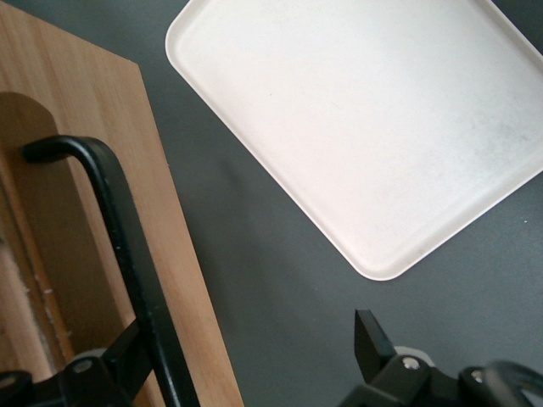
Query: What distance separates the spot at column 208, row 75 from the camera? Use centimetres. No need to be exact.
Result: Its depth is about 38 cm.
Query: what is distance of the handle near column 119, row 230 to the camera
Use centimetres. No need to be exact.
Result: It's 12 cm away.
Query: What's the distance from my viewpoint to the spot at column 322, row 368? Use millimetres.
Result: Its depth is about 416 mm.
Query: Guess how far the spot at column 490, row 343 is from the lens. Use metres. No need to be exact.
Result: Its depth is about 0.37 m.
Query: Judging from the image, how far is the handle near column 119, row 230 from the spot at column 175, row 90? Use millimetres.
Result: Looks like 315 mm.
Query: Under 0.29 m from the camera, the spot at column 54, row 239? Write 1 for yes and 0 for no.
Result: 1
